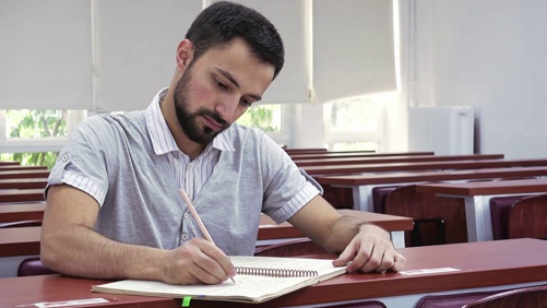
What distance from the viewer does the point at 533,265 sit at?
1682 millimetres

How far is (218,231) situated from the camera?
191 cm

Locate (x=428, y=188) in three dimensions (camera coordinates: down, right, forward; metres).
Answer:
(0.14, 0.63, 3.65)

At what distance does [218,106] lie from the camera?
1856mm

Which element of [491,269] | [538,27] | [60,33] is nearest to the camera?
[491,269]

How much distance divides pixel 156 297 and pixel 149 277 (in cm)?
15

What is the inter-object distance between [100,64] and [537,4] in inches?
183

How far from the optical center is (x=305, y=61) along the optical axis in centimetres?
1075

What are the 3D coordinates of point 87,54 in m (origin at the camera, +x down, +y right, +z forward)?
(-1.11, -2.06, 9.85)

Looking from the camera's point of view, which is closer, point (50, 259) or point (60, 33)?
point (50, 259)

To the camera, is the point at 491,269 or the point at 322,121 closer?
the point at 491,269

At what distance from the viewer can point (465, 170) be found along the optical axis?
5246 millimetres

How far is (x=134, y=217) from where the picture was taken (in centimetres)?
186

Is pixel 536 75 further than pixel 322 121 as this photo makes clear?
No

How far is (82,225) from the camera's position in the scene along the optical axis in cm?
168

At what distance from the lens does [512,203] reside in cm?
329

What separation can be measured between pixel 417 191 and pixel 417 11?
6943mm

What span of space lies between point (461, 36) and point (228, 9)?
7.93 meters

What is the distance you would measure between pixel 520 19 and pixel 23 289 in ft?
25.2

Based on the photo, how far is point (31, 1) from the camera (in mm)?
9536

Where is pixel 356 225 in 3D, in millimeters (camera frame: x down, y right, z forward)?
(153, 178, 1922)

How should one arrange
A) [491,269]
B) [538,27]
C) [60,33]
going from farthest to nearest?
[60,33] > [538,27] > [491,269]

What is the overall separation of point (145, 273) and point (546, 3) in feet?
23.9
